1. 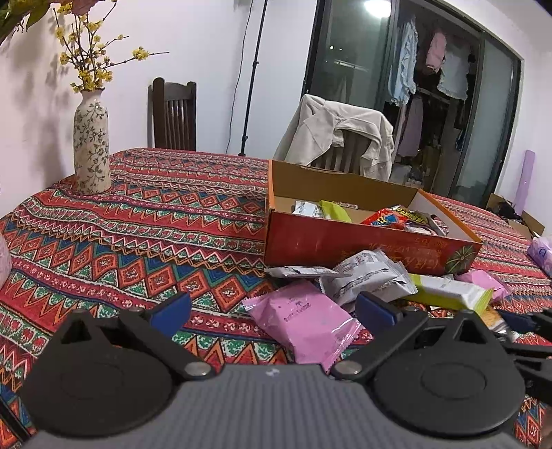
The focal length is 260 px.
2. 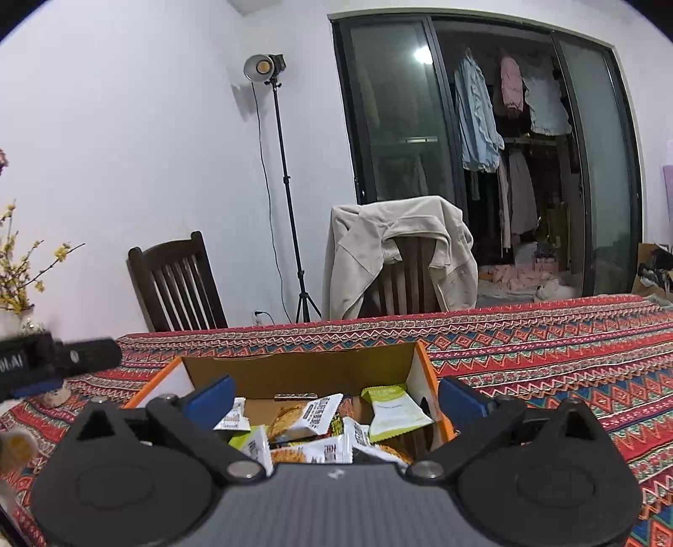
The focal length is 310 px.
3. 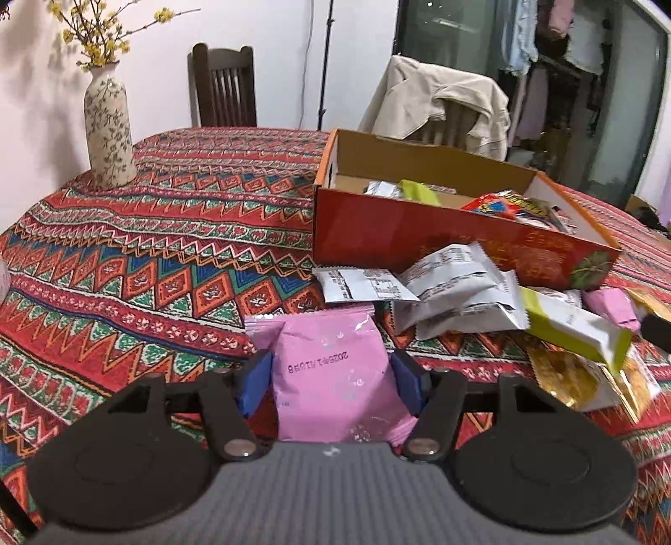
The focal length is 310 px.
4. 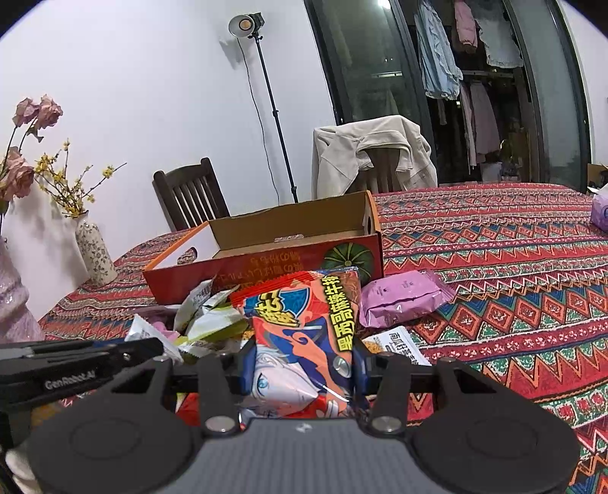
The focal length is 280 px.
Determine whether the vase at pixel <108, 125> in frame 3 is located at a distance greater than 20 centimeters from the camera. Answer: yes
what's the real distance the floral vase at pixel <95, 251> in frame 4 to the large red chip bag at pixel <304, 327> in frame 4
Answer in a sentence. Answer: From the floral vase at pixel <95, 251> in frame 4 to the large red chip bag at pixel <304, 327> in frame 4 it is 67 centimeters.
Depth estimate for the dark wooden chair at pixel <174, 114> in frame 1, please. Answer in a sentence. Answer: The distance from the camera to the dark wooden chair at pixel <174, 114> in frame 1 is 92 centimeters.
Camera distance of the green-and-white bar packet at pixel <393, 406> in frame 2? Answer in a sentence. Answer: Along the camera's viewing axis, the green-and-white bar packet at pixel <393, 406> in frame 2 is 29 centimeters out.
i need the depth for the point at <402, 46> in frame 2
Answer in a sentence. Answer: The camera is separated from the point at <402, 46> in frame 2 by 153 centimeters.
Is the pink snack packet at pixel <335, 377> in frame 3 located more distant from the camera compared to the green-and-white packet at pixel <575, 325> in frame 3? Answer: no
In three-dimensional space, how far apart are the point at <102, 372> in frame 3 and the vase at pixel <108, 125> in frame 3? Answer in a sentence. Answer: The distance from the point at <102, 372> in frame 3 to the vase at pixel <108, 125> in frame 3 is 36 centimeters.
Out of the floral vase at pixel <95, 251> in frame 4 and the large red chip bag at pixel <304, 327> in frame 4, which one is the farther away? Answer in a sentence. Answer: Between the floral vase at pixel <95, 251> in frame 4 and the large red chip bag at pixel <304, 327> in frame 4, the one lying at greater depth is the floral vase.
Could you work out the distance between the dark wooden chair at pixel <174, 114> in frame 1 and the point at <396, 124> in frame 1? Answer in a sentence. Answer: The straight-line distance between the dark wooden chair at pixel <174, 114> in frame 1 and the point at <396, 124> in frame 1 is 291 centimeters.
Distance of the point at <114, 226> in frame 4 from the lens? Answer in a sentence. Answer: From where the picture was taken, the point at <114, 226> in frame 4 is about 76 centimeters away.
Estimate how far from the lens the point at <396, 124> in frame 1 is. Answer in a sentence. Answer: The camera's distance to the point at <396, 124> in frame 1 comes out to 285 centimeters.
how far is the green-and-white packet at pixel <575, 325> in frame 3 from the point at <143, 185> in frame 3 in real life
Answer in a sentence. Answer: The distance from the point at <143, 185> in frame 3 to the green-and-white packet at pixel <575, 325> in frame 3 is 51 centimeters.
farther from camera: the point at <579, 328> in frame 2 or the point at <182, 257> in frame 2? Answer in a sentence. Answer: For the point at <579, 328> in frame 2 versus the point at <182, 257> in frame 2, the deeper object is the point at <182, 257> in frame 2.
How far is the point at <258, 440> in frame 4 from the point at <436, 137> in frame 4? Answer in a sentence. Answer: The distance from the point at <258, 440> in frame 4 to the point at <436, 137> in frame 4 is 337 centimeters.
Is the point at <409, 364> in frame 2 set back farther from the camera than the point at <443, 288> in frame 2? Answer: no
